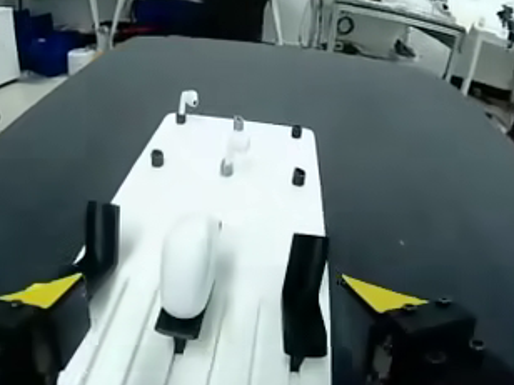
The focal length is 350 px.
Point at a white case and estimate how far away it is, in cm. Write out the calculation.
Location: (189, 262)
Edge pixels: (160, 262), (215, 268)
Apparent span = sqrt((215 - 160)^2 + (268 - 262)^2) = 55 px
True span: about 2.6 cm
Depth = focal length * true span / apparent span = 350 * 2.6 / 55 = 16.5 cm
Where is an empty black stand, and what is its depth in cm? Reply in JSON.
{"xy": [304, 300], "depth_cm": 16.7}
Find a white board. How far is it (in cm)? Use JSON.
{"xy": [247, 374], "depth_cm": 15.2}
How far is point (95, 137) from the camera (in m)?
0.353
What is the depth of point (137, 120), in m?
0.386
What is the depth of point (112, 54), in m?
0.607
